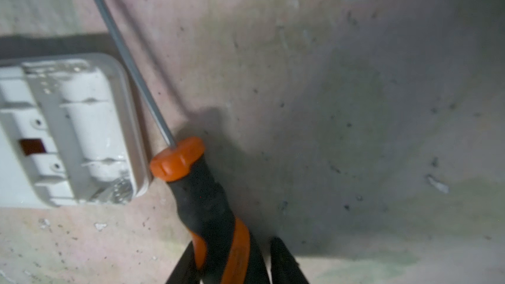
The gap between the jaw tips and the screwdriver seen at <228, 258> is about 2 cm.
